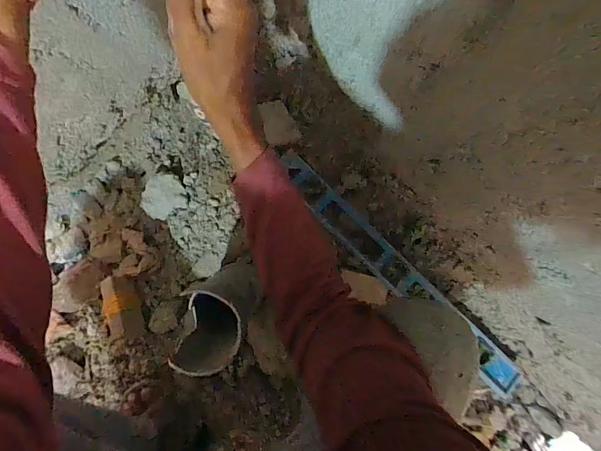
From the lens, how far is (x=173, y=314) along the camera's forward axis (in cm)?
70.5

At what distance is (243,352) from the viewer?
2.254 feet

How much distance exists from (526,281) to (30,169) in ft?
1.777

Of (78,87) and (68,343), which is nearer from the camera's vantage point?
(78,87)

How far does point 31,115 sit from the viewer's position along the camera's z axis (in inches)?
9.14

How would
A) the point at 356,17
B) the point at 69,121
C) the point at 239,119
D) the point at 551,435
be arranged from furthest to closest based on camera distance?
the point at 551,435 → the point at 69,121 → the point at 356,17 → the point at 239,119

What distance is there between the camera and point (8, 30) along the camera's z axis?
0.203 metres

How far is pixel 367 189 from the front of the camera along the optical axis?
2.319 ft

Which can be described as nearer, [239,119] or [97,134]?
[239,119]

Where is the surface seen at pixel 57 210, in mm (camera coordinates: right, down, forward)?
(-487, -30, 734)

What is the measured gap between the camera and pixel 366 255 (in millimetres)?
703

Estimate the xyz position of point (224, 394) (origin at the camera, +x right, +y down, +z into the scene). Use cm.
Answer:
(-14.3, 31.7, 68.6)

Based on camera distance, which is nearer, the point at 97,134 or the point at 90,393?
the point at 97,134

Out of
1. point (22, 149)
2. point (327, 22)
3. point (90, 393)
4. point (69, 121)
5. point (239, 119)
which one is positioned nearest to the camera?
point (22, 149)

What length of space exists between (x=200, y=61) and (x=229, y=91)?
0.032m

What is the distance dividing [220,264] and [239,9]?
48.8 cm

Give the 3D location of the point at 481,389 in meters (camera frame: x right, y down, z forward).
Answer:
(0.359, 0.325, 0.724)

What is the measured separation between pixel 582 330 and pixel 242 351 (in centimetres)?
52.4

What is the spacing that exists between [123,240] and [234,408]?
39.7 cm

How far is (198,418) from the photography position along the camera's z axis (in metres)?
0.679

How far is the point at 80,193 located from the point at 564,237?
2.645 feet

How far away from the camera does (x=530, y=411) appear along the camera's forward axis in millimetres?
802

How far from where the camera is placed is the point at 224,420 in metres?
0.679
